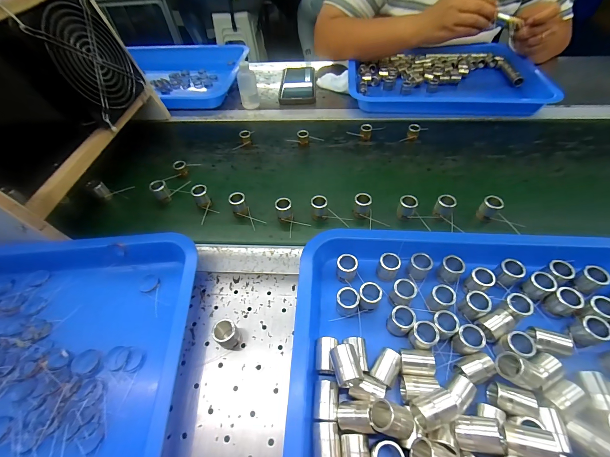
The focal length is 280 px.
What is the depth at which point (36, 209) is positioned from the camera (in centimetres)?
32.5

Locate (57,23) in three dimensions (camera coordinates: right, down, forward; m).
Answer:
(-0.328, -0.272, 0.372)

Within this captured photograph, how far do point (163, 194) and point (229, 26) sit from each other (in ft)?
5.600

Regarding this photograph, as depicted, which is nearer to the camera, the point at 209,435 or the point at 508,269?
the point at 209,435

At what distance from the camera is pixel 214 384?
0.907ft

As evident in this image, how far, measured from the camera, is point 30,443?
0.246 meters

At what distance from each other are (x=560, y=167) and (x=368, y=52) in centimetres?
41.3

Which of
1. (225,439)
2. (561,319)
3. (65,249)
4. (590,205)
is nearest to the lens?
(225,439)

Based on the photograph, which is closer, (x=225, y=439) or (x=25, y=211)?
(x=225, y=439)

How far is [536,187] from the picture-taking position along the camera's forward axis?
42.7 cm

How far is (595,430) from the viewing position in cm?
22.2

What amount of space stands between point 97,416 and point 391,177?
460 mm

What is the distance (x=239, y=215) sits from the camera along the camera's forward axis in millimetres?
404

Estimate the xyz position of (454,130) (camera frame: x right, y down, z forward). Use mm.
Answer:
(279, -182, 522)

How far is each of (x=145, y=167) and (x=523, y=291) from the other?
56.8 centimetres

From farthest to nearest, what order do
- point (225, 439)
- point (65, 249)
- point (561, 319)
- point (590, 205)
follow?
point (590, 205) → point (65, 249) → point (561, 319) → point (225, 439)

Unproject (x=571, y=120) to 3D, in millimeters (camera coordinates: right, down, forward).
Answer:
(501, -203, 528)

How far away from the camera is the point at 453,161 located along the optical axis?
0.470 metres

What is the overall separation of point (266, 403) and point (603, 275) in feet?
1.203

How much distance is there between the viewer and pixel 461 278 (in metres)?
0.317

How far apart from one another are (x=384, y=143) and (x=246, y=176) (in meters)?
0.252

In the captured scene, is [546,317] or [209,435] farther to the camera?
[546,317]

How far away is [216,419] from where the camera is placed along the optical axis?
258 mm
